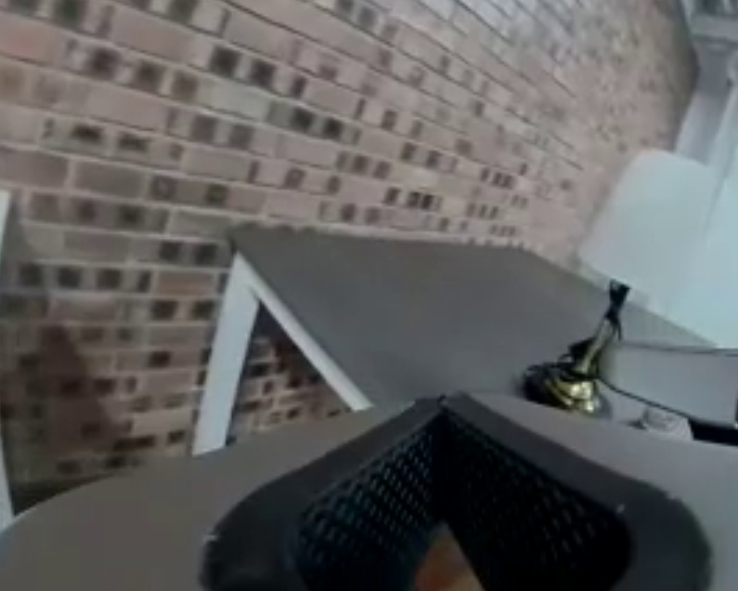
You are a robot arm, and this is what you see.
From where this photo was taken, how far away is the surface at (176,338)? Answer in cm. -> 88.0 centimetres
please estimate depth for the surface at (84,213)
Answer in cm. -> 63.9 centimetres
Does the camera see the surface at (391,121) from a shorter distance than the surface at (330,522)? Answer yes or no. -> no
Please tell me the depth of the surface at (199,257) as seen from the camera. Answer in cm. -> 81.4 centimetres
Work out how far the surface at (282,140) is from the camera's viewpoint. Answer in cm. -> 78.1 centimetres
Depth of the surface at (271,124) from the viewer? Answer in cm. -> 74.7 centimetres
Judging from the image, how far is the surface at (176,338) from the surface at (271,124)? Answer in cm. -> 48.5 centimetres
